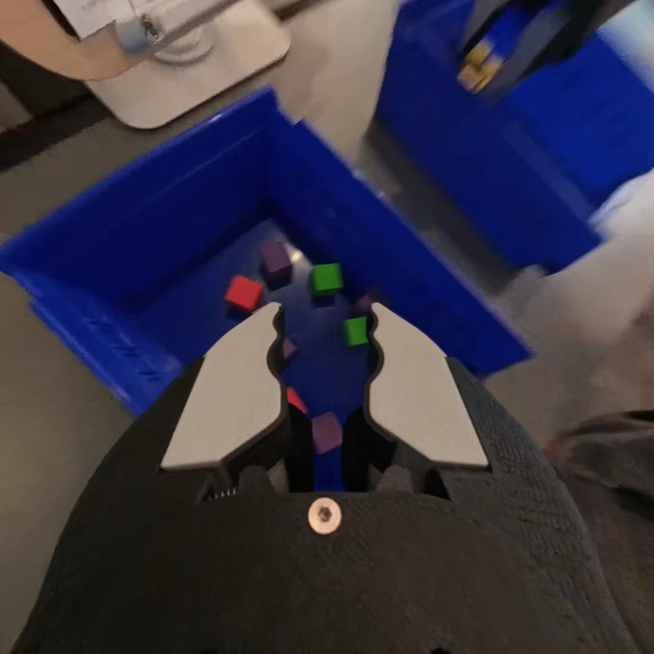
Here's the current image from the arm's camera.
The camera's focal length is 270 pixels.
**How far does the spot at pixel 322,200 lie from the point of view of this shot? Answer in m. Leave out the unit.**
0.244

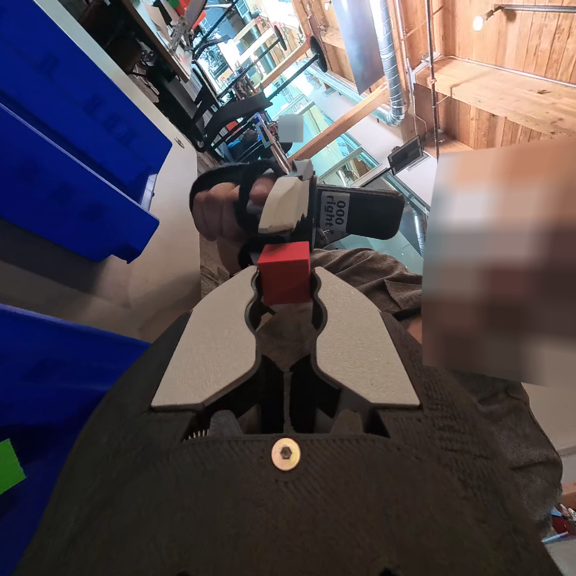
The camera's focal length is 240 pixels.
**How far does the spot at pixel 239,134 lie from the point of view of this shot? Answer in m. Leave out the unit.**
4.514

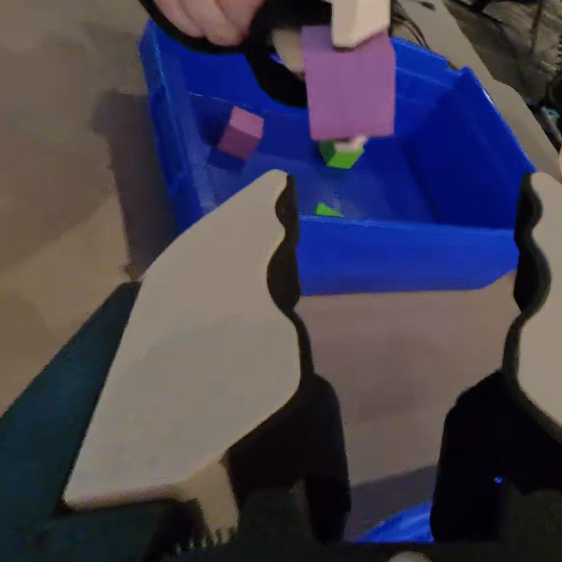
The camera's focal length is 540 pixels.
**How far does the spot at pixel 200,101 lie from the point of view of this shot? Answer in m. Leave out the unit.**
0.442

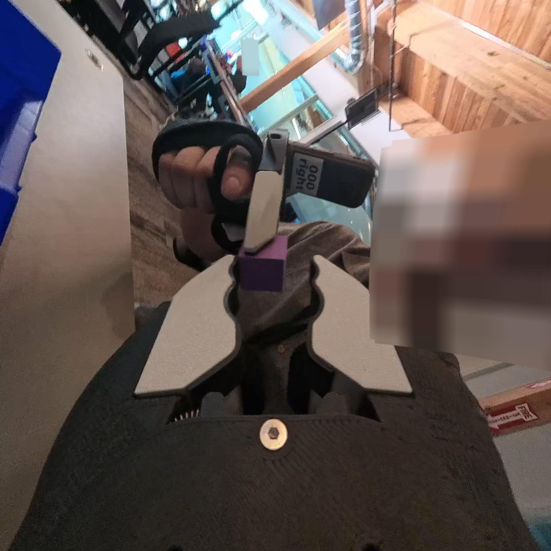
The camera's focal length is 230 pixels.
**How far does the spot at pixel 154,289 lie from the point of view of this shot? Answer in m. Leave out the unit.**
1.370

